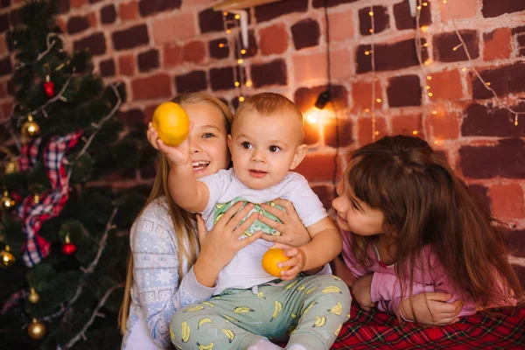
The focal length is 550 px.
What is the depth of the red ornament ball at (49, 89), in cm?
217.2
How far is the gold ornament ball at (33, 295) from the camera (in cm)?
218.8
